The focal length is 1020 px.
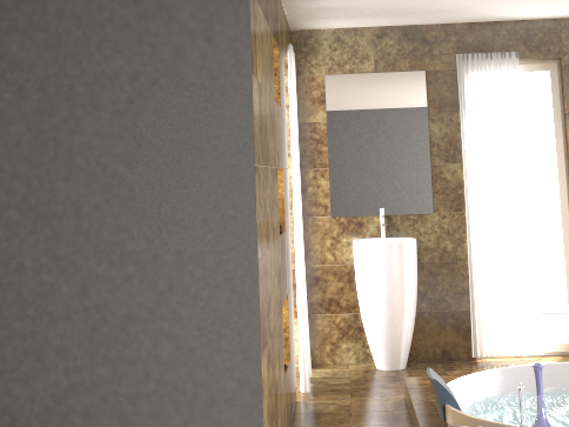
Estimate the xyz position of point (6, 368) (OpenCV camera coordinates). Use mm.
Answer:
(-1062, 577, 4062)

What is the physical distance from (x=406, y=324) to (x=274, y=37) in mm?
2702

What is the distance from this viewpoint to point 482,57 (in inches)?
302

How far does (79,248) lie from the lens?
4.03m

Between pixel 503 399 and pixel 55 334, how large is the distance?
9.77ft

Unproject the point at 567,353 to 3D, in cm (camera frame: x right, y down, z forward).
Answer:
(210, 101, 787)

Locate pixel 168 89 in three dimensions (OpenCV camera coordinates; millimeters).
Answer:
(-457, -484, 3988)

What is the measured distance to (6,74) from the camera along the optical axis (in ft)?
13.2

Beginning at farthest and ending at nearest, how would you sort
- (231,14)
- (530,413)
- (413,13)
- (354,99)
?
(354,99) > (413,13) > (530,413) > (231,14)

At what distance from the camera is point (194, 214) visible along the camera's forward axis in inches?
158

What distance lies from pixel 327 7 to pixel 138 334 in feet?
11.1

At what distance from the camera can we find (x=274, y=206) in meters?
5.07

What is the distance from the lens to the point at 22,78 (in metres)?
4.02

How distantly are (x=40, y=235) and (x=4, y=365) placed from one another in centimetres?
50

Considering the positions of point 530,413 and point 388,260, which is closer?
point 530,413

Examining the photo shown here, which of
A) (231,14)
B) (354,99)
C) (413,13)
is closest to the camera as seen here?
(231,14)

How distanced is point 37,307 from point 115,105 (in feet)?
2.71

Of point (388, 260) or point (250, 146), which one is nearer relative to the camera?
point (250, 146)

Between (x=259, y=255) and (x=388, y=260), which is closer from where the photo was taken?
(x=259, y=255)

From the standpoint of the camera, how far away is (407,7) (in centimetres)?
687

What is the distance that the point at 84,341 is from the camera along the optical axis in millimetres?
4042

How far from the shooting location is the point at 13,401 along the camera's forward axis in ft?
13.3

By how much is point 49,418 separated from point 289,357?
2.19 metres
